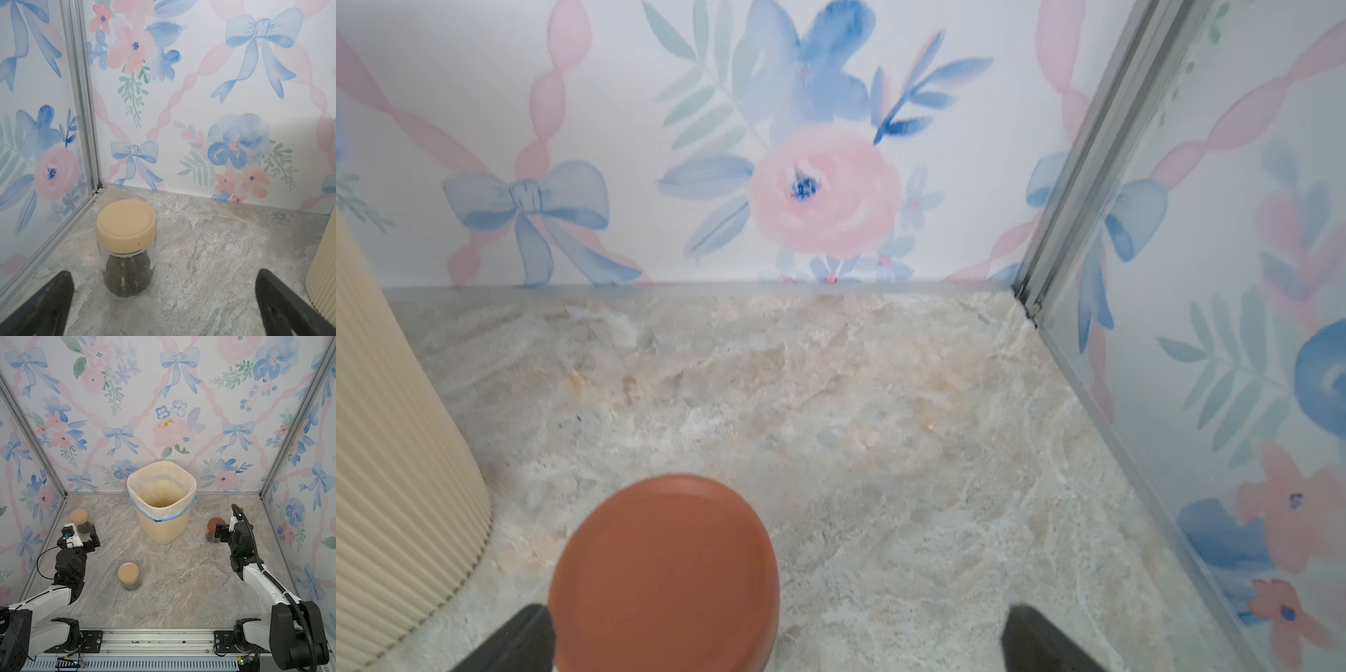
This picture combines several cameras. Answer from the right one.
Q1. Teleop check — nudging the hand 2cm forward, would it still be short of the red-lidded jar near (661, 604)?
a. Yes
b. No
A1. a. Yes

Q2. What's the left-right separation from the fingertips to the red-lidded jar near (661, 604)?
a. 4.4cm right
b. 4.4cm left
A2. b. 4.4cm left

